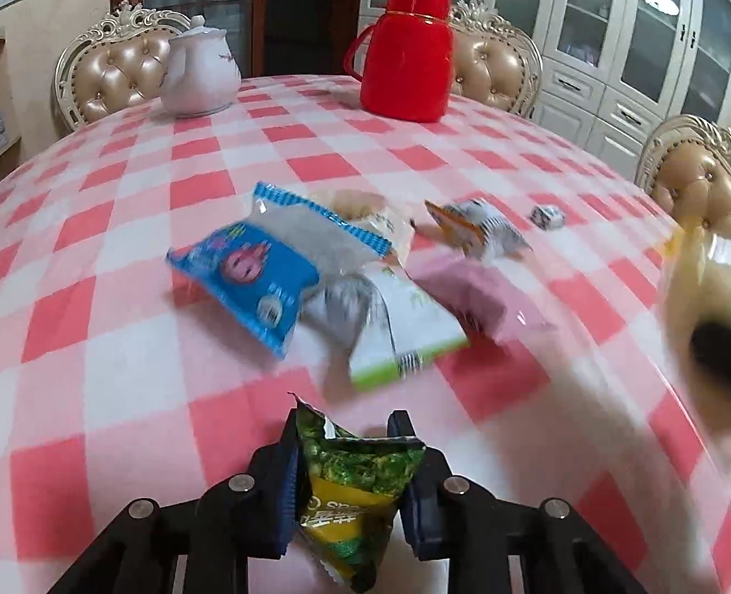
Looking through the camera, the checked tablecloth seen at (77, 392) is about 0.112 m away.
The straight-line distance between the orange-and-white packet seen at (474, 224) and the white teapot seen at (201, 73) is 0.406 m.
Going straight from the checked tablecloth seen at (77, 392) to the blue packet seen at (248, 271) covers 0.104 m.
